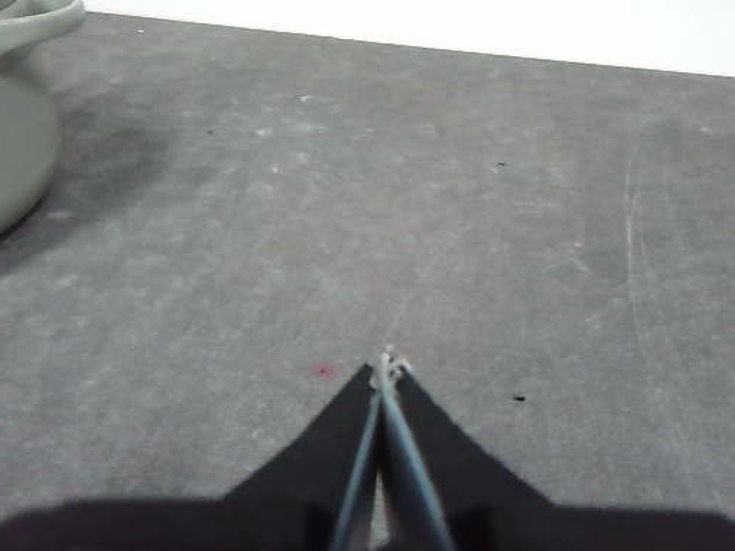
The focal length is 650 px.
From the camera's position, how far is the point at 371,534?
0.230 metres

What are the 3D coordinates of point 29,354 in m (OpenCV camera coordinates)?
(-0.149, 0.035, 0.296)

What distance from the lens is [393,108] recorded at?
562 mm

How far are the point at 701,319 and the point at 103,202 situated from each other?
351mm

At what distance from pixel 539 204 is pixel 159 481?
0.298 metres

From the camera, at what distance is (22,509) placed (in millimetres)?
234

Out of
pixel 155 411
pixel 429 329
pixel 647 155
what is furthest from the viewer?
pixel 647 155

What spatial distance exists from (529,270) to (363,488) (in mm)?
287

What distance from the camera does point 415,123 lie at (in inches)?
21.19

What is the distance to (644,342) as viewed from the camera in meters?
0.326

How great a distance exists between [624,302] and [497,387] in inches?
4.18

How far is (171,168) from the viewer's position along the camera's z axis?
17.58 inches

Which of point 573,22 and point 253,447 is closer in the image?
point 253,447

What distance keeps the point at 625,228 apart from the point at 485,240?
0.097m

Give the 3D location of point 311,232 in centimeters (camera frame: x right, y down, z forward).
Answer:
(-3.4, -2.6, 39.1)

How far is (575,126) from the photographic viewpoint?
0.552 metres

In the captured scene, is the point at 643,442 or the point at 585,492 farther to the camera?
the point at 643,442

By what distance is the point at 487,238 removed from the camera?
1.302ft

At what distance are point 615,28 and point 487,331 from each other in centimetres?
49.3

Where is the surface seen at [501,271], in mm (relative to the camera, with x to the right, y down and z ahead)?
(77, -2, 368)

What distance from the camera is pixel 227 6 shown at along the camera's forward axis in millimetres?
715

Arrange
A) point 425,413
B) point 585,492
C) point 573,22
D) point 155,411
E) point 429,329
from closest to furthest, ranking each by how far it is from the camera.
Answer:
point 425,413
point 585,492
point 155,411
point 429,329
point 573,22

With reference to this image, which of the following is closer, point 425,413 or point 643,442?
point 425,413
